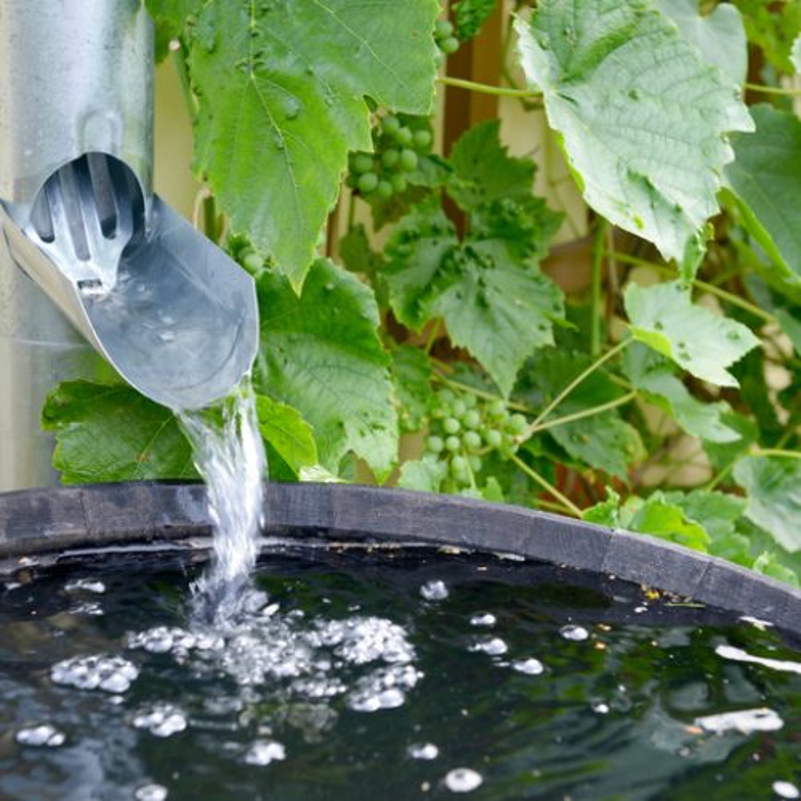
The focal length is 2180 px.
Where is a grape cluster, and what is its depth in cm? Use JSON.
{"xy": [470, 433], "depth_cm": 154.6}
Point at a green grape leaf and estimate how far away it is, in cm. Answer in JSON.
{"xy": [329, 364], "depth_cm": 131.7}
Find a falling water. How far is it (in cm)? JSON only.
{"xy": [228, 497], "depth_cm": 115.9}
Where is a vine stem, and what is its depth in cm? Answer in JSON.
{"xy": [699, 285], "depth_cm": 176.5}
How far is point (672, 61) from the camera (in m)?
1.32
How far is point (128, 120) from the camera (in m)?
1.19
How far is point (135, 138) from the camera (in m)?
1.20
